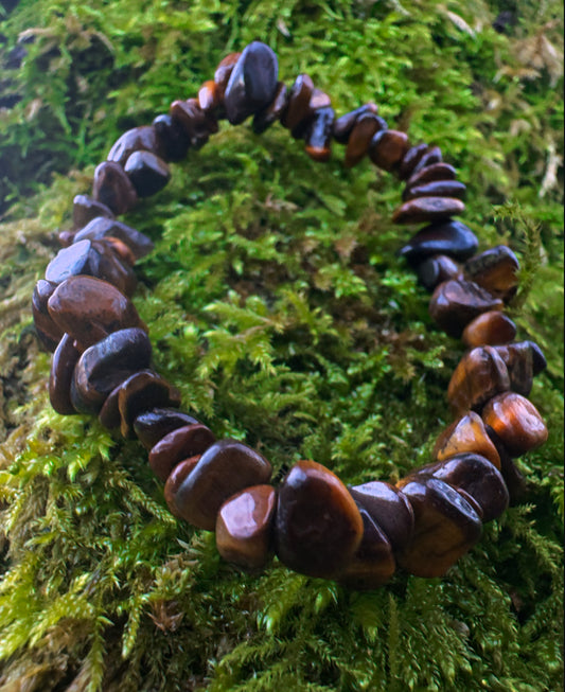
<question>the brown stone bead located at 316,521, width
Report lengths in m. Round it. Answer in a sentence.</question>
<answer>The width of the brown stone bead located at 316,521 is 0.01 metres.</answer>
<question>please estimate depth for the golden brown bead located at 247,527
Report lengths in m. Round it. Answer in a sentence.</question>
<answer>The golden brown bead located at 247,527 appears at a camera distance of 0.08 metres.</answer>
